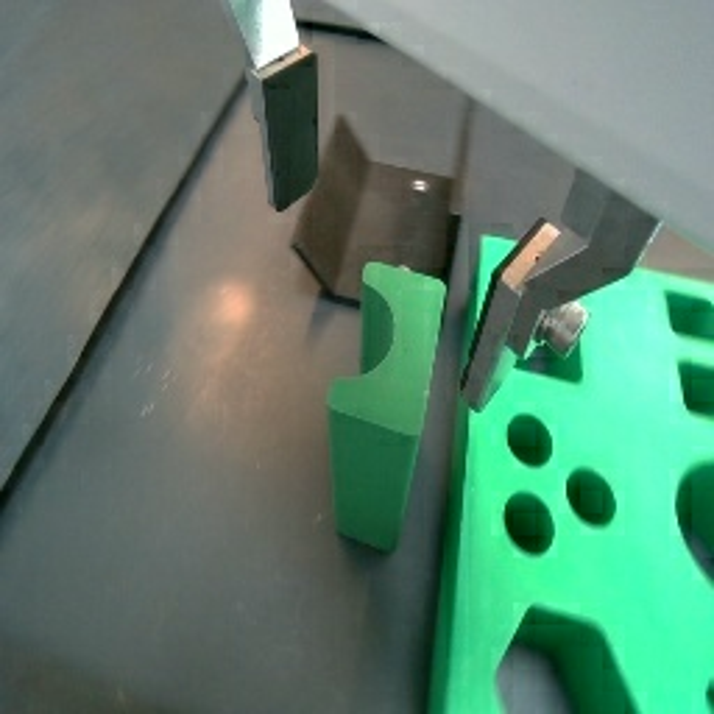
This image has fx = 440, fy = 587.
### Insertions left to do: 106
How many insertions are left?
There are 106 insertions left to do.

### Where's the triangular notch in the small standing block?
Its notch is curved, not triangular.

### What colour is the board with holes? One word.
Green

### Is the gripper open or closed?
It's open.

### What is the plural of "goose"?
The plural of "goose" is "geese".

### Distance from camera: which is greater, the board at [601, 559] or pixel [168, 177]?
Pixel [168, 177]

